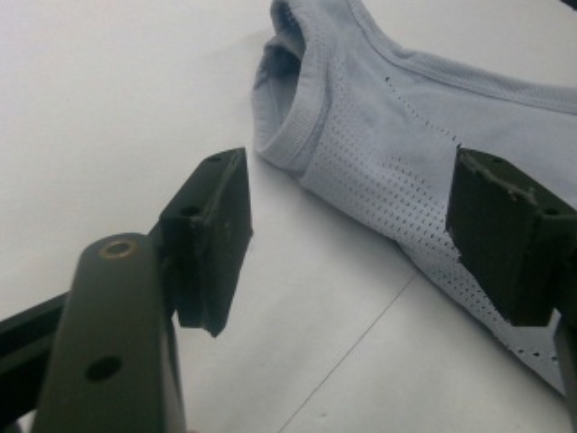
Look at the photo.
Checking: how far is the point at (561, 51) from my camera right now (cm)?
32.8

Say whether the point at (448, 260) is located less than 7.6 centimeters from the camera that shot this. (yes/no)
No

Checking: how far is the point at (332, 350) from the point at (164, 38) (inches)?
8.3

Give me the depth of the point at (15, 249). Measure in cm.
16.8

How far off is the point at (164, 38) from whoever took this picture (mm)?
249

